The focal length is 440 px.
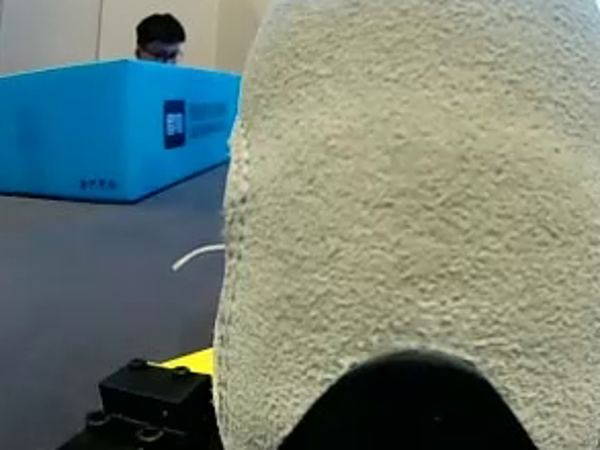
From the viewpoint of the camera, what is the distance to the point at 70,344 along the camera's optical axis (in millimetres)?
175

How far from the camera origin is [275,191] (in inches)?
2.56

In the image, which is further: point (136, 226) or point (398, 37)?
point (136, 226)

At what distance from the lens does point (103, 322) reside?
19.7 cm

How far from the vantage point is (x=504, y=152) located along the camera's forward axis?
54 millimetres

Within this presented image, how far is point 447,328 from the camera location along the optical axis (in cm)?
5.4

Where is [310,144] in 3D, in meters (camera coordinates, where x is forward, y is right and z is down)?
(0.062, 0.001, -0.012)

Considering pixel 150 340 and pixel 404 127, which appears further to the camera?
pixel 150 340

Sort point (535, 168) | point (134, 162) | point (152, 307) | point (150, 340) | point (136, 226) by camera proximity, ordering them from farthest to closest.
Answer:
point (134, 162), point (136, 226), point (152, 307), point (150, 340), point (535, 168)

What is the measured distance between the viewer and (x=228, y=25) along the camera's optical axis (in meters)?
2.598

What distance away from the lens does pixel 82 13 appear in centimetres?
201.3

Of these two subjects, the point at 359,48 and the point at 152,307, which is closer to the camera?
the point at 359,48

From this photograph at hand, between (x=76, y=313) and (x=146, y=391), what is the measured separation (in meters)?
0.158

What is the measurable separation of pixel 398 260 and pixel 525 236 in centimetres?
1.8

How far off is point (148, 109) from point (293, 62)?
412mm

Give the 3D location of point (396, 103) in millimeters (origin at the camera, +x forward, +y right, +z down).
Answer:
(58, 13, -17)

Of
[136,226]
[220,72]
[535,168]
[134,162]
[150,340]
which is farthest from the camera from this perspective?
[220,72]

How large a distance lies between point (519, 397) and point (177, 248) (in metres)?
0.276

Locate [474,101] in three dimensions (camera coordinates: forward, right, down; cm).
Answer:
(5.5, 2.4, -1.7)

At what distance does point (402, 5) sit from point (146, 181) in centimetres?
42.6

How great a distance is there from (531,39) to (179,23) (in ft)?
5.622

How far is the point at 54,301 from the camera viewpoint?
21.3 cm

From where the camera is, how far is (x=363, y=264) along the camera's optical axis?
5.8cm
